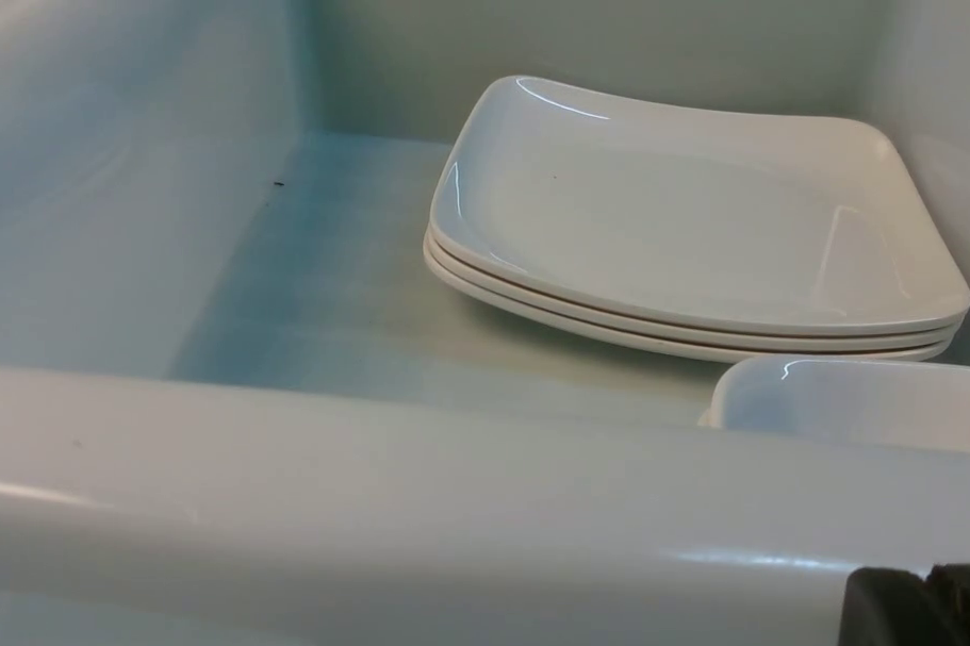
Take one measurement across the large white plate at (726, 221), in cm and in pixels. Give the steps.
True size ≈ 24.0 cm
Edge pixels: (441, 179), (944, 246)
Size in the image = √((944 − 441)² + (246 − 179)²) = 507 px
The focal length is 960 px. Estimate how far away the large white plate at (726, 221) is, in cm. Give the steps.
Depth = focal length × true size ÷ size in the image = 960 × 24.0 ÷ 507 = 45.4 cm
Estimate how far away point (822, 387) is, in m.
0.311
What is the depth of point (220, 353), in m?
0.389
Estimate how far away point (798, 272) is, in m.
0.450
